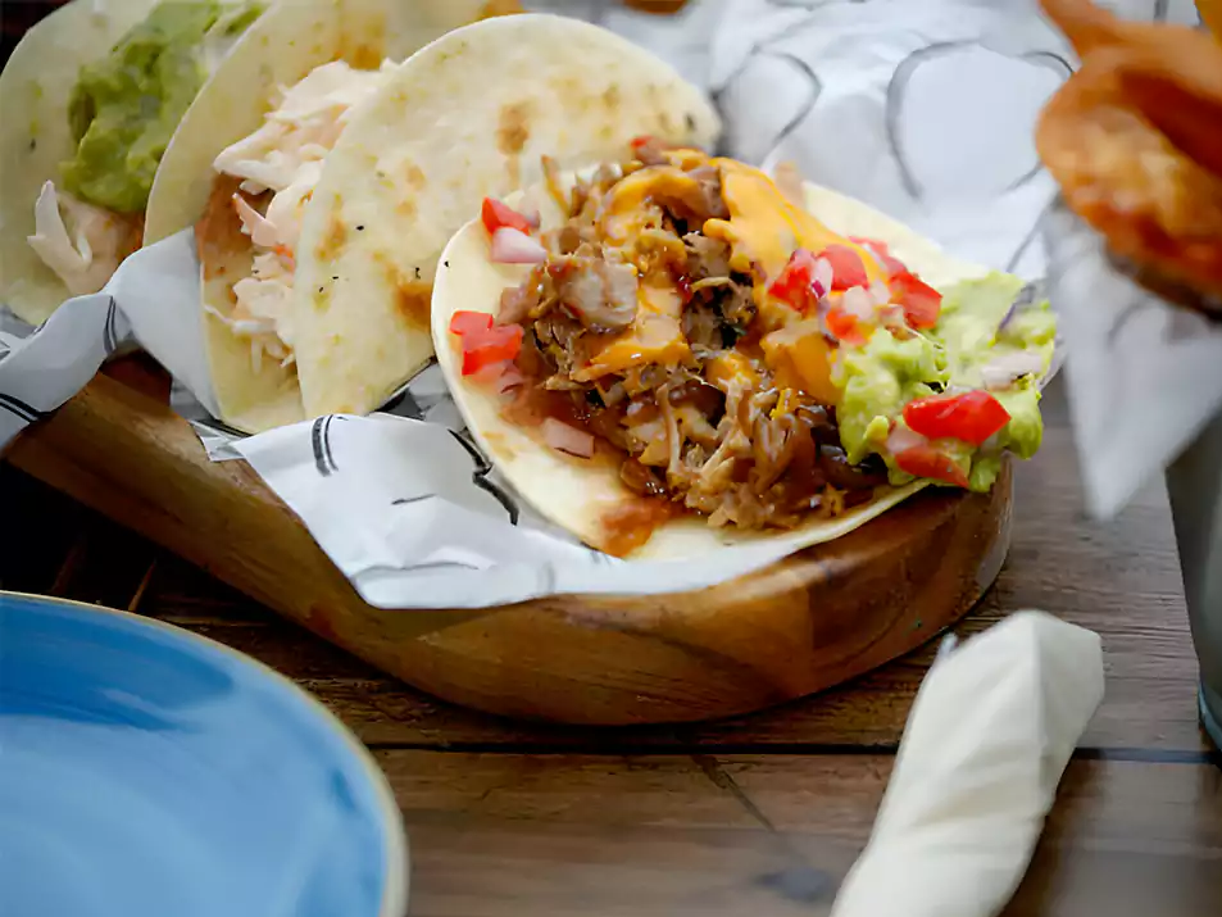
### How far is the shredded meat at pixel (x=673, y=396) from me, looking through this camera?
About 44.9 cm

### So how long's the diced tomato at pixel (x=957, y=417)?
About 2.3 cm

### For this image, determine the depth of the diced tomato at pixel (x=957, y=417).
About 41.8 cm

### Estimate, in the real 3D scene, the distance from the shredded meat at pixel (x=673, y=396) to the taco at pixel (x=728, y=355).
About 1.6 cm

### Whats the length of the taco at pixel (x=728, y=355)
About 14.2 cm

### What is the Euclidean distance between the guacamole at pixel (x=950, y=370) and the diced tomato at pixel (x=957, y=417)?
About 2.7 cm

